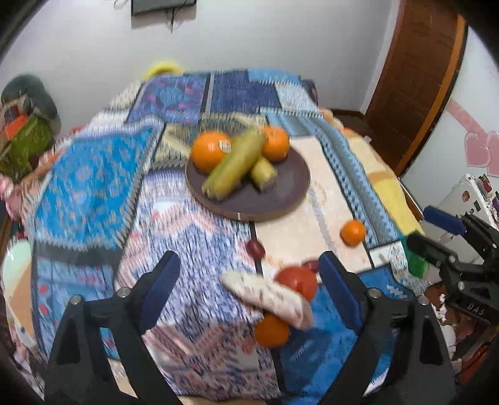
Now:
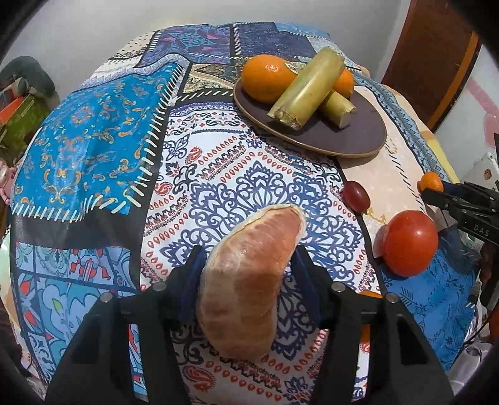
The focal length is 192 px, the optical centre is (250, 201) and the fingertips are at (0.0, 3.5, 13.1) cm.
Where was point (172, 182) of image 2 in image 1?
[141, 233]
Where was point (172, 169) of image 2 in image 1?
[142, 225]
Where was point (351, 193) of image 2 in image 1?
[251, 247]
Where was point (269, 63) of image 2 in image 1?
[210, 142]
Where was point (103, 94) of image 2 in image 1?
[98, 158]
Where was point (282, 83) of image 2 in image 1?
[215, 161]
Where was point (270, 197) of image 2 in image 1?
[196, 248]
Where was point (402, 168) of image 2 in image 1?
[324, 219]
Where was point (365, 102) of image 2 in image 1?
[299, 160]
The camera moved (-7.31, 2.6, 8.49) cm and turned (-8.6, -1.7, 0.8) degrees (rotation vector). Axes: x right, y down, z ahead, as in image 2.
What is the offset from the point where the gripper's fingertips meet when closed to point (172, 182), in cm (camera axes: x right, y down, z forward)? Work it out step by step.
In image 1: (141, 233)
Lens distortion: too large to triangulate
Depth ≈ 14.5 cm
Right of the camera ≈ -6.2 cm
Down from the camera ≈ -1.5 cm
From the fingertips = (right, down, depth) - fingertips = (-6.2, -1.5, 14.5) - (0.0, 3.5, 13.1) = (-6.2, -5.0, 1.4) cm
Would closing now pinch that exact spot? no
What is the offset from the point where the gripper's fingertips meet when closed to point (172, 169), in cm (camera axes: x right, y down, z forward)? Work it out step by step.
In image 1: (142, 225)
Lens distortion: too large to triangulate
Depth ≈ 15.2 cm
Right of the camera ≈ -6.6 cm
Down from the camera ≈ -2.6 cm
From the fingertips = (right, down, depth) - fingertips = (-6.6, -2.6, 15.2) - (0.0, 3.5, 13.1) = (-6.6, -6.1, 2.1) cm
Would closing now pinch that exact spot? no
